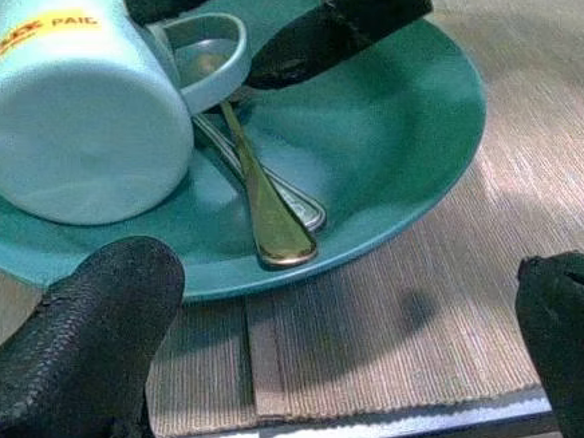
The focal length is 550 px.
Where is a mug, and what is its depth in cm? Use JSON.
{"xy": [82, 133], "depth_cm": 17.6}
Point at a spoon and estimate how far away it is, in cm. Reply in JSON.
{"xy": [284, 241], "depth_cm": 17.7}
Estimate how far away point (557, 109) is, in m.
0.251
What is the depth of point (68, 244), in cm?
19.4
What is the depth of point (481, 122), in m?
0.205
